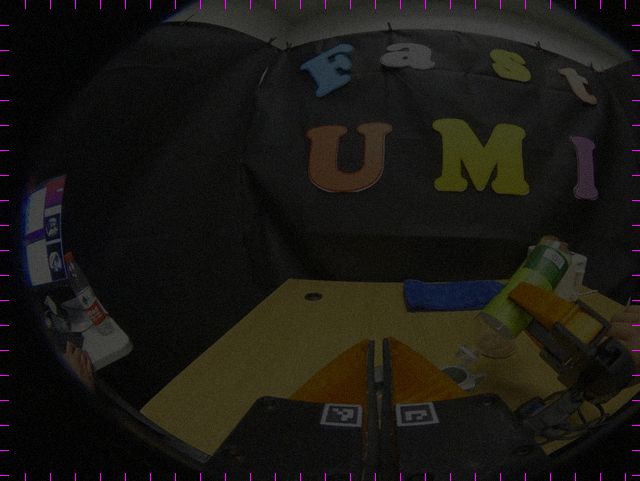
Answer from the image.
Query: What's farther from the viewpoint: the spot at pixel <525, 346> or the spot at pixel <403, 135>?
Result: The spot at pixel <403, 135>
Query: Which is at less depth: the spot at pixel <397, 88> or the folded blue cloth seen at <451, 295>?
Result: The folded blue cloth seen at <451, 295>
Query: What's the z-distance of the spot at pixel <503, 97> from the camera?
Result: 473 millimetres
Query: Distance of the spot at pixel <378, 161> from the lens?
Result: 693 millimetres
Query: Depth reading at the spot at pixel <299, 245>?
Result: 812 millimetres
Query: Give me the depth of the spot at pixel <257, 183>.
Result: 814 millimetres
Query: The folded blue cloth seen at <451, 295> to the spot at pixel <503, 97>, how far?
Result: 810 millimetres
